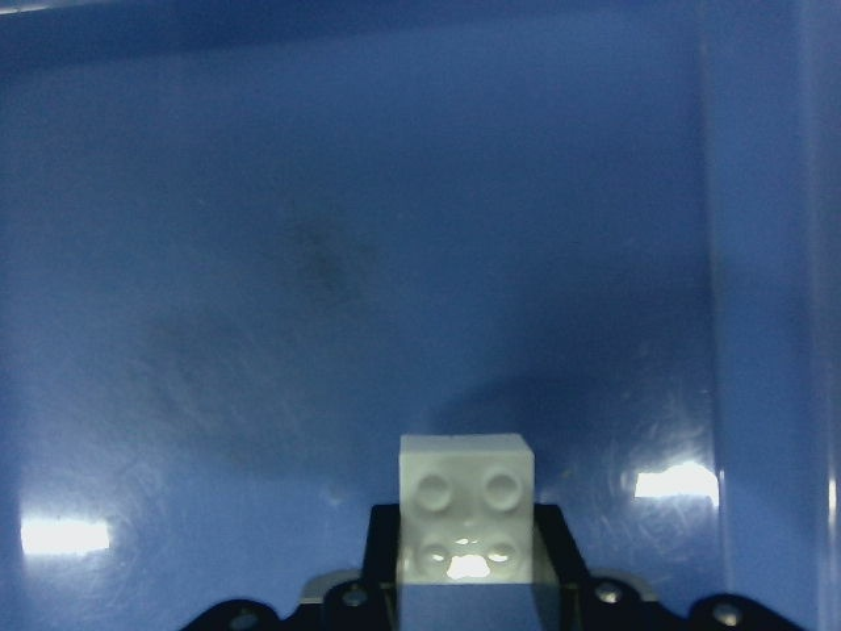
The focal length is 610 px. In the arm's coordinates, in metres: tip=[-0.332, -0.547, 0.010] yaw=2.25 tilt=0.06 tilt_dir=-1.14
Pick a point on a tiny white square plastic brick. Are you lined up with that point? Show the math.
Tiny white square plastic brick: pixel (465, 485)
Where the gripper would land: (471, 536)
Error right in the image ≈ -0.002 m
Error up in the image ≈ 0.018 m
Image right, in the arm's axes = (cos(yaw), sin(yaw)) = (cos(2.25), sin(2.25)) = (-0.628, 0.778)
Image up, in the arm's axes = (-sin(yaw), cos(yaw)) = (-0.778, -0.628)
Move = error right × image right + error up × image up = -0.002 × (-0.628, 0.778) + 0.018 × (-0.778, -0.628) = (-0.013, -0.013) m
New position = tip + move = (-0.332, -0.547) + (-0.013, -0.013) = (-0.345, -0.560) m
Distance to move = √((-0.013)² + (-0.013)²) = 0.018 m
Lined up (within 0.02 m)? 0.018 < 0.02, so yes
